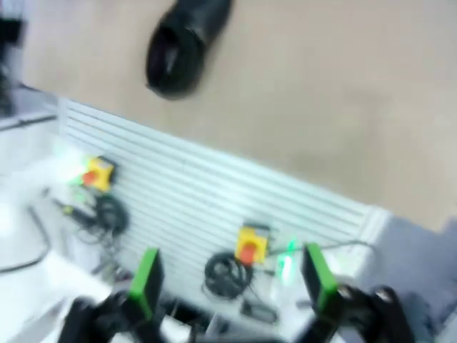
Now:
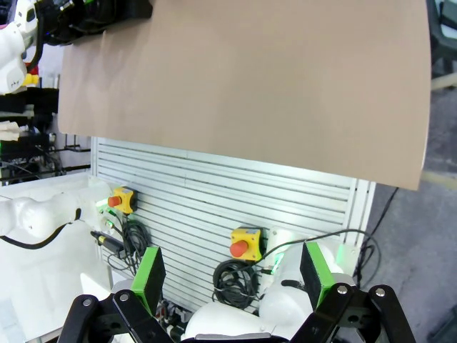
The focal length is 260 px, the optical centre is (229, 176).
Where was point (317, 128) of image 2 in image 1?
[371, 158]
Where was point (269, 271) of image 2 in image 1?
[271, 272]
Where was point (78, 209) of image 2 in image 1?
[48, 188]
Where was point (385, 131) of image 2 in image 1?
[430, 176]
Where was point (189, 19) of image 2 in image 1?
out of view
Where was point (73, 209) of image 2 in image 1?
[41, 186]
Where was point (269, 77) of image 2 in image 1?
[334, 85]
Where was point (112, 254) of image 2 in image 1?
[81, 227]
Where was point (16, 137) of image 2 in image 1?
out of view
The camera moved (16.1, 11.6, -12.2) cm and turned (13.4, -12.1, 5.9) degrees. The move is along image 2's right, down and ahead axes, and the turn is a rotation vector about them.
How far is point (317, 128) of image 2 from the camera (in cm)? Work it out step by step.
Same point in image 1: (371, 158)
Lens distortion: too large to triangulate
Depth by eye ≈ 46.5 cm
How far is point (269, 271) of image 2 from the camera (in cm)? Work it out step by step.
Same point in image 1: (271, 272)
Lens distortion: too large to triangulate
Depth by eye ≈ 64.7 cm
